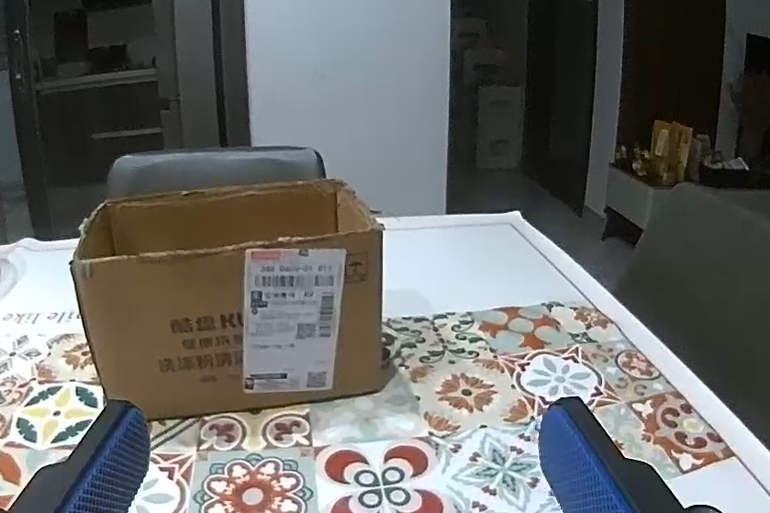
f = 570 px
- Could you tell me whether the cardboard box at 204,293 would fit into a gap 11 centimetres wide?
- No
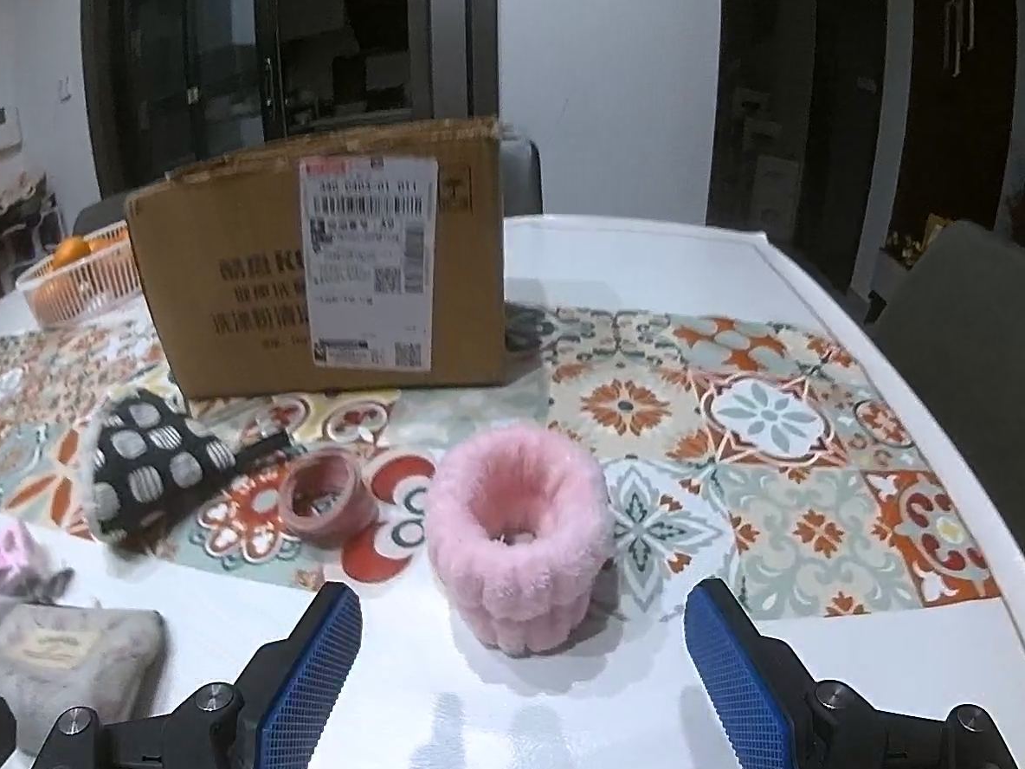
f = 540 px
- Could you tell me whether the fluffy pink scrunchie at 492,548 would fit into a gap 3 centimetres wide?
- No
